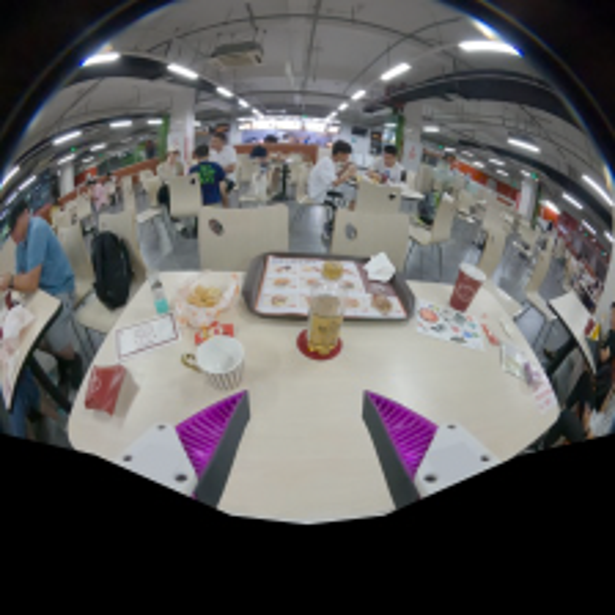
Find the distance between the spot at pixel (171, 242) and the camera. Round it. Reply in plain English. In camera coordinates, the spot at pixel (171, 242) has a depth of 2.5 m.
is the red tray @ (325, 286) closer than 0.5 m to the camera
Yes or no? Yes.
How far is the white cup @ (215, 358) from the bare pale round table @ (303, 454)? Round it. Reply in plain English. The real-world distance between the white cup @ (215, 358) and the bare pale round table @ (303, 454) is approximately 0.2 m.
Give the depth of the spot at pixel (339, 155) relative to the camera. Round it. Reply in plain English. The z-distance from the camera to the spot at pixel (339, 155) is 2.0 m.
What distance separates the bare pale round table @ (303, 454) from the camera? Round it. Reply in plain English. The bare pale round table @ (303, 454) is at a depth of 0.3 m.
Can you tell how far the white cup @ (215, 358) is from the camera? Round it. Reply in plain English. From the look of it, the white cup @ (215, 358) is 0.4 m from the camera.
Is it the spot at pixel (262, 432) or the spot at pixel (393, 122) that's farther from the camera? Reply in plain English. For the spot at pixel (262, 432) versus the spot at pixel (393, 122), the deeper object is the spot at pixel (393, 122).
